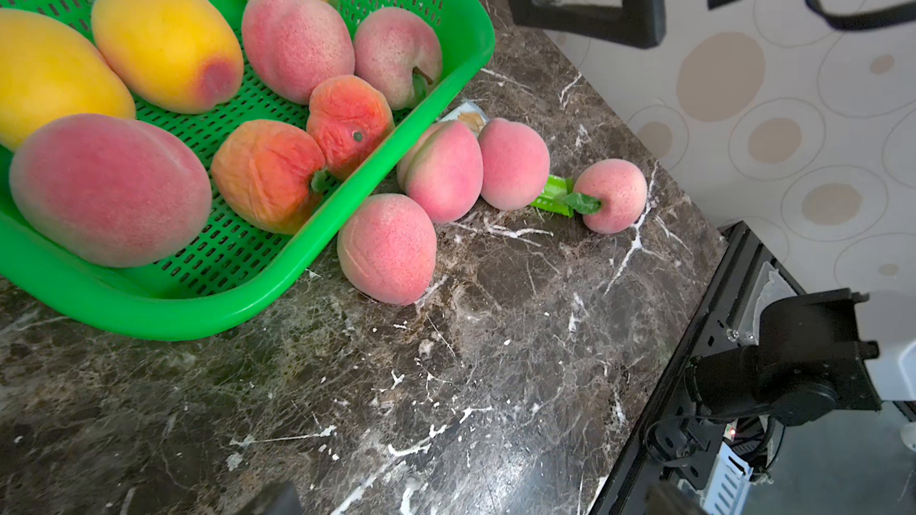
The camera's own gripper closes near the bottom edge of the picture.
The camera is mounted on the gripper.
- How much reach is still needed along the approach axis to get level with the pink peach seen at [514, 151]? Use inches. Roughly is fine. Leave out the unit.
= 11
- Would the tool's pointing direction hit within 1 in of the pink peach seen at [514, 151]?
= No.
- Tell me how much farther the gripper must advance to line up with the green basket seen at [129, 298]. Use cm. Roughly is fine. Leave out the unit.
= 8
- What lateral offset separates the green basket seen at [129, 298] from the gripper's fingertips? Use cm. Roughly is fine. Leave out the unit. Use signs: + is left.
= 15
